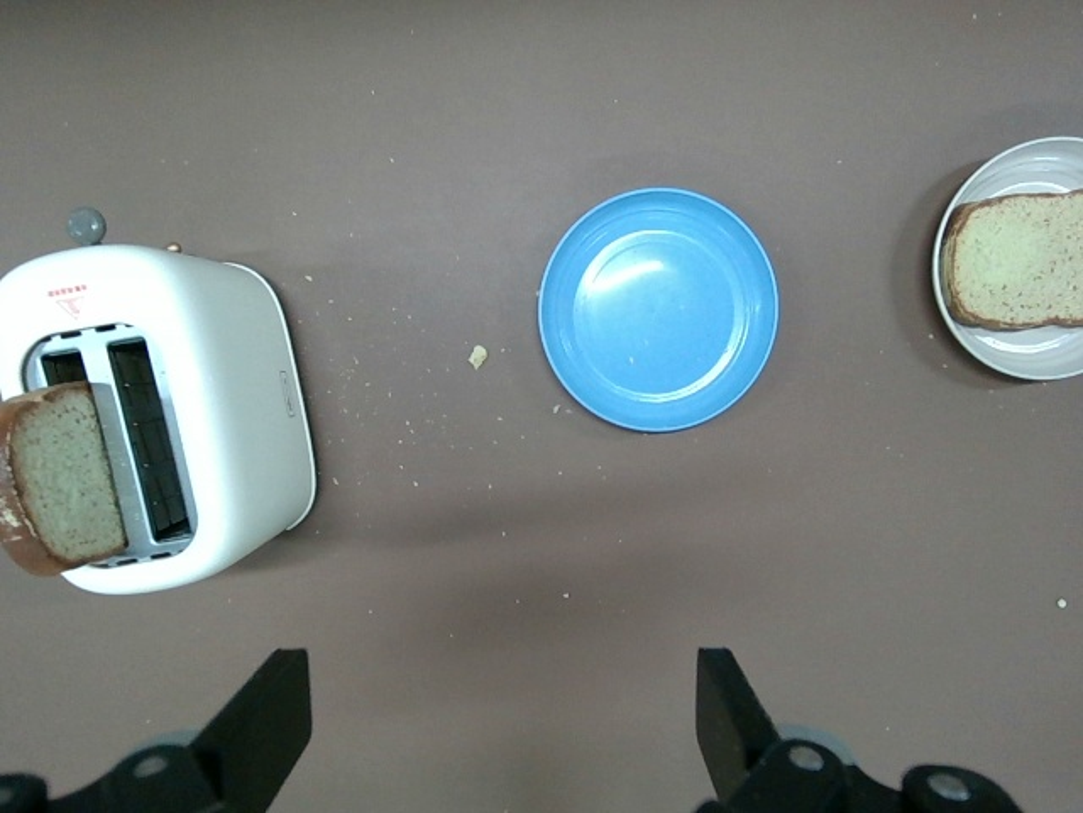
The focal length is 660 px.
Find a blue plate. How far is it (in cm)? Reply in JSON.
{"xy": [660, 292], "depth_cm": 55.3}
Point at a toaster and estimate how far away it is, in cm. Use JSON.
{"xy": [178, 337], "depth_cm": 40.3}
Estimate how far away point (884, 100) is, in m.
0.549
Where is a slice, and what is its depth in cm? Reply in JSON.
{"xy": [61, 524], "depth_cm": 36.5}
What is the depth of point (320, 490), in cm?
57.5
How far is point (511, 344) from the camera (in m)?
0.565
